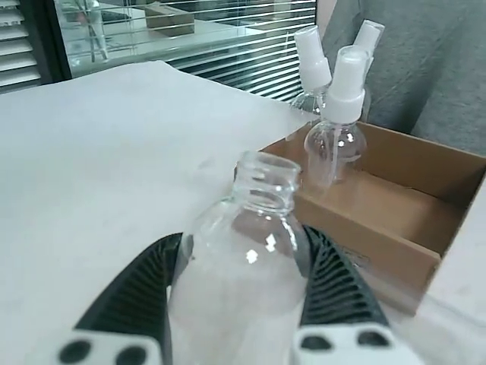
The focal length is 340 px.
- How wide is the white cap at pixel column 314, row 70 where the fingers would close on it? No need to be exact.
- Approximately 2 centimeters.
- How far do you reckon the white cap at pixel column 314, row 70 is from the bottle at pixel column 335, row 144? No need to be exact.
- roughly 7 centimeters
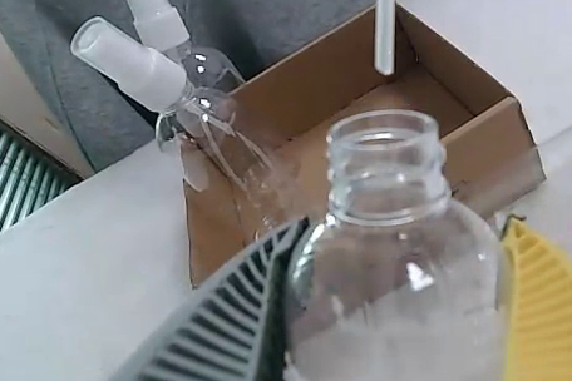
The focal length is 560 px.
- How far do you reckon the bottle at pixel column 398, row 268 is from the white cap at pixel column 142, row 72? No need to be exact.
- roughly 17 centimeters
